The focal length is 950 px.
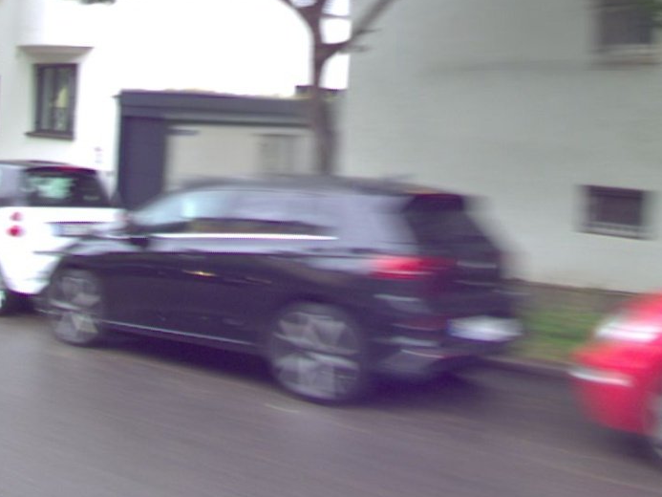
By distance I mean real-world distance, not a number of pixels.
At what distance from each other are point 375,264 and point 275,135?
9540 mm

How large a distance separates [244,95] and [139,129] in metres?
2.20

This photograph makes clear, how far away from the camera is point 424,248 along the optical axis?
5.90 metres

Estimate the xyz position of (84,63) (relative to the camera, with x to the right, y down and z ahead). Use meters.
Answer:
(-4.85, -3.51, 18.17)

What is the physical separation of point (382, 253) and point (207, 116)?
35.9 ft

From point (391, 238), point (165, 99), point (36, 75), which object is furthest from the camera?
point (36, 75)

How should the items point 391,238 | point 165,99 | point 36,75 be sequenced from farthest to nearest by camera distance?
point 36,75, point 165,99, point 391,238

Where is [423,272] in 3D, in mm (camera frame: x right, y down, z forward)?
(551, 135, 5886)

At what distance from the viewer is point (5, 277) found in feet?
29.8

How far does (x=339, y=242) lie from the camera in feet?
20.8

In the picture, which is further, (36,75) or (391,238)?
(36,75)

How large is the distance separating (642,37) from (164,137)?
8.78 metres

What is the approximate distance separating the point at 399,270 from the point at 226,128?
37.3 feet

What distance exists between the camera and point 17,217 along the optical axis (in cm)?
927

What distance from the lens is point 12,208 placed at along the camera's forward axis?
9.28m

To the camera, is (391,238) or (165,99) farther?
(165,99)

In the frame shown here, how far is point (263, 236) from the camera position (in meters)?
6.55

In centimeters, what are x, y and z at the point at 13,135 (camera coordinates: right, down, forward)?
(-693, -238, 2023)

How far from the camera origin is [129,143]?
1786 centimetres

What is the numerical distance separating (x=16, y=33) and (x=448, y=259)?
611 inches

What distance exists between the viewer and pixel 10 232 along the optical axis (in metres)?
9.01

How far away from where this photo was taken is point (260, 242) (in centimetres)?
668
